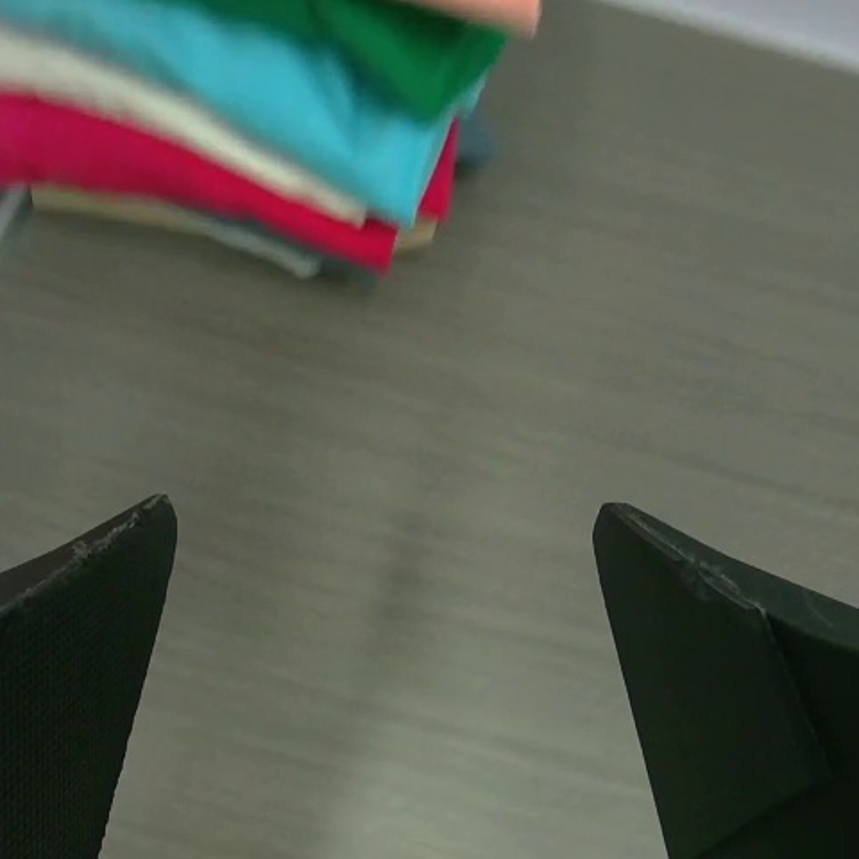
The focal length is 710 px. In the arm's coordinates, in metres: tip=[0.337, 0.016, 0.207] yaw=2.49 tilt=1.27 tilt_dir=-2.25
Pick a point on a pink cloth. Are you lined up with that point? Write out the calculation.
Pink cloth: pixel (6, 138)
Spot straight below the gripper: (360, 632)
Offset right in the image ≈ -0.167 m
Offset up in the image ≈ 0.202 m
Image right, in the arm's axes = (cos(yaw), sin(yaw)) = (cos(2.49), sin(2.49)) = (-0.795, 0.606)
Image up, in the arm's axes = (-sin(yaw), cos(yaw)) = (-0.606, -0.795)
Move = offset right * image right + offset up * image up = -0.167 * (-0.795, 0.606) + 0.202 * (-0.606, -0.795) = (0.010, -0.262) m
New position = tip + move = (0.337, 0.016) + (0.010, -0.262) = (0.347, -0.246) m
Length of the move = sqrt(0.010^2 + (-0.262)^2) = 0.262 m
Lined up (within 0.02 m)? 0.262 >= 0.02, so no
